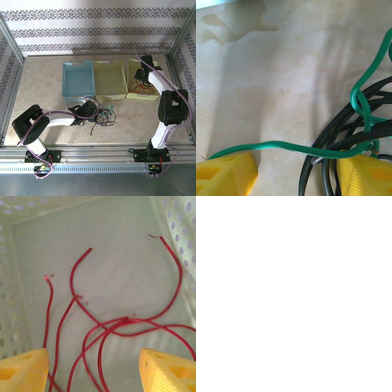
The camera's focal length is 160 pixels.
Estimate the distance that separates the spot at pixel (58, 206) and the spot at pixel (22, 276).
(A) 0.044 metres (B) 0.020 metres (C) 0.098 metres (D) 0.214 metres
C
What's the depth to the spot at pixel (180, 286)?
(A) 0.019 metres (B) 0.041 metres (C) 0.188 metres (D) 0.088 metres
C
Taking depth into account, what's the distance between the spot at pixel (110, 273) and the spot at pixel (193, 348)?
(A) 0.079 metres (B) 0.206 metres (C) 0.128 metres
C
